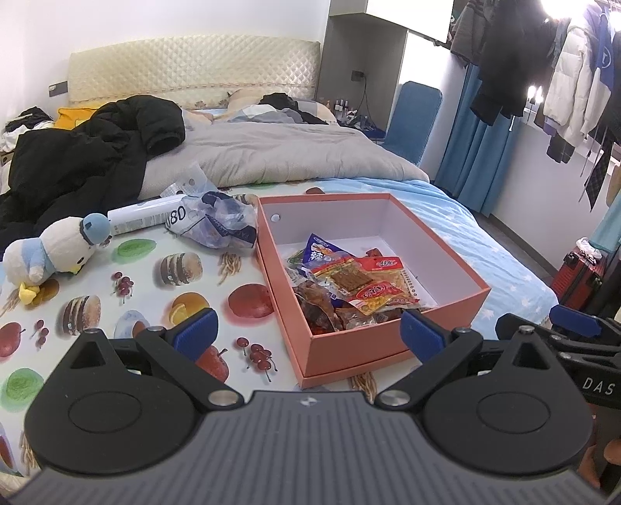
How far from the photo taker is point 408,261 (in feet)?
1.958

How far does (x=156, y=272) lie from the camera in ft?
1.648

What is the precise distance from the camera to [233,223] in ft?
1.820

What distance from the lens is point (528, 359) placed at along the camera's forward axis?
0.236ft

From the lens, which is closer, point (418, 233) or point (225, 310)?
point (225, 310)

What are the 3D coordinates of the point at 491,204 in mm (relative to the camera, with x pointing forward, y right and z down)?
(2041, 1496, -323)

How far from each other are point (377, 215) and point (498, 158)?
1.872 m

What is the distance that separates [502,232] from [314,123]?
5.747 ft

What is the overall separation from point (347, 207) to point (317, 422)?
0.589m

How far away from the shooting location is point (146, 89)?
4.838 ft

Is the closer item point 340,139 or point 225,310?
point 225,310

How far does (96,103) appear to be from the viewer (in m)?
1.357

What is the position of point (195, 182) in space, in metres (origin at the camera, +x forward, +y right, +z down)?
(0.694, -0.293, -0.157)

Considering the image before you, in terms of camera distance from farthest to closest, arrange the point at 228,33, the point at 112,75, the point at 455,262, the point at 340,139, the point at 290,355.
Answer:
the point at 228,33 → the point at 112,75 → the point at 340,139 → the point at 455,262 → the point at 290,355

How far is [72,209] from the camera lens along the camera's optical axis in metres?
0.531

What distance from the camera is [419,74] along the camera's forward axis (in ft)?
5.649

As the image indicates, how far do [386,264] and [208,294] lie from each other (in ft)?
1.106
